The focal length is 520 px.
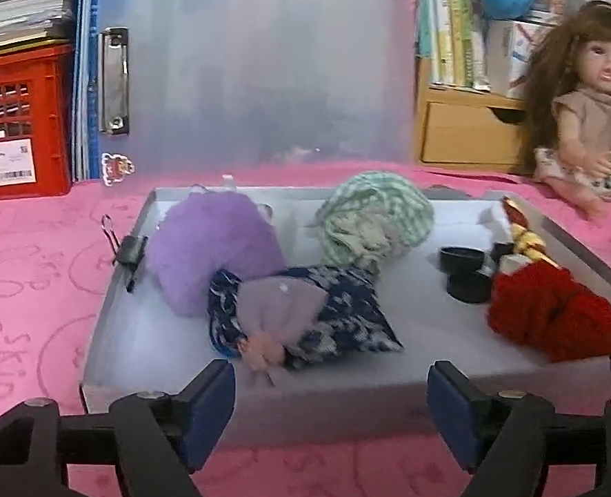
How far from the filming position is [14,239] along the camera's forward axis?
37.0 centimetres

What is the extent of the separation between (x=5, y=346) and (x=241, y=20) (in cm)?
36.7

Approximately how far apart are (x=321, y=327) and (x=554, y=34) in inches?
19.42

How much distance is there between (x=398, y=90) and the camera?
52.1cm

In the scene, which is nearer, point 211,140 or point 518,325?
point 518,325

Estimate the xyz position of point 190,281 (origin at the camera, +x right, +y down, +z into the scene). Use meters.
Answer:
(-0.060, 0.017, 0.265)

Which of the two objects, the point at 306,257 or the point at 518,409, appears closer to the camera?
the point at 518,409

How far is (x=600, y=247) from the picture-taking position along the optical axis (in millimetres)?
411

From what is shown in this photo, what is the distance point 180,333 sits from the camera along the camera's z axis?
266 millimetres

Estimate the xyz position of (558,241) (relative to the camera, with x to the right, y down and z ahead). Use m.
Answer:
(0.189, -0.005, 0.354)

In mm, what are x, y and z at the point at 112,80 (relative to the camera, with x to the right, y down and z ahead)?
(-178, -153, 432)

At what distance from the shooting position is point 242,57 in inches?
18.97

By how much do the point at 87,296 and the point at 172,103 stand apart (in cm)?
23.6

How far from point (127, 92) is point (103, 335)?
289mm

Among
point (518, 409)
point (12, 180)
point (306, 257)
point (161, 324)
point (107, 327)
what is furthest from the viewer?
point (12, 180)

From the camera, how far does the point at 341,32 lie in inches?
19.41

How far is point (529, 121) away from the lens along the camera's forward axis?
1.826 feet

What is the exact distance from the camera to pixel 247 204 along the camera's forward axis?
0.291 metres

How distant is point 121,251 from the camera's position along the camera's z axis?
0.933ft

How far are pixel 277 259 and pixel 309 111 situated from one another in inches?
10.57

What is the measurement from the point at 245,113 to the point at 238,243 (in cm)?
26.0

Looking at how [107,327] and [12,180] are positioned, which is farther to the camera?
[12,180]

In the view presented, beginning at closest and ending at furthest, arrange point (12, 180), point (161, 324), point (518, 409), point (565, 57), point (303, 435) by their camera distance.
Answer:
point (518, 409) < point (303, 435) < point (161, 324) < point (12, 180) < point (565, 57)
